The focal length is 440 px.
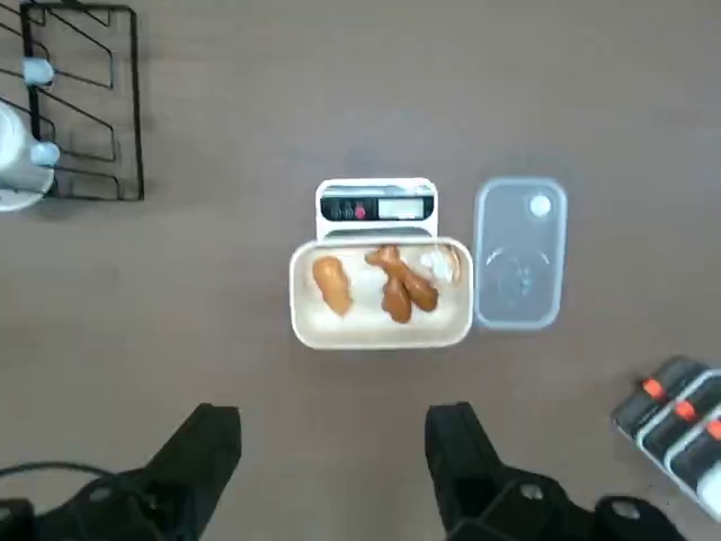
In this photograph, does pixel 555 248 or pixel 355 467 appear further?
pixel 355 467

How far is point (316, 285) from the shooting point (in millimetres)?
521

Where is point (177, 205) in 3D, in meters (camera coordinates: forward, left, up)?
(0.555, 0.238, 0.089)

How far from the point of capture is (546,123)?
537 mm

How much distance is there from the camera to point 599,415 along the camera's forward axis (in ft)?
1.936

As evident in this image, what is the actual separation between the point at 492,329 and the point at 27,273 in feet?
2.027

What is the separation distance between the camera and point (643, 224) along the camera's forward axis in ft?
1.814

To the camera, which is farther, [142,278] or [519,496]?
[142,278]

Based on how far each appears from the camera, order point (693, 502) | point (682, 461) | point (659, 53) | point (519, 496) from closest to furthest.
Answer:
point (519, 496), point (682, 461), point (659, 53), point (693, 502)

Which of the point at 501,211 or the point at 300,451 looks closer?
the point at 501,211

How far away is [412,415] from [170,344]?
1.115ft

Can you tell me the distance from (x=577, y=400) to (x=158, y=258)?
590mm

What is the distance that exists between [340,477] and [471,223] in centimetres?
39.0

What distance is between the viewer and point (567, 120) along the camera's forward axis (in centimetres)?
53.6

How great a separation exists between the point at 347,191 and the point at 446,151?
134 mm

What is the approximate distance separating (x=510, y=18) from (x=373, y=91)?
0.186 metres

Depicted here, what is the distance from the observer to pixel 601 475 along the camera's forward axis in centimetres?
60.3

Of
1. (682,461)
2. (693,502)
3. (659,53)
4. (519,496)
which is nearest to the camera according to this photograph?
(519,496)

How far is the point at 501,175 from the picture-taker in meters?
0.546

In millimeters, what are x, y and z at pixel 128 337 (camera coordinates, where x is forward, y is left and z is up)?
(580, 314, -84)

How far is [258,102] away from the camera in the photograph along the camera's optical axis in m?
0.536

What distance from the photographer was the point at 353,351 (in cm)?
58.0

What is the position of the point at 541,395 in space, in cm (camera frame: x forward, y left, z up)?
(58.7, -24.0, -16.2)
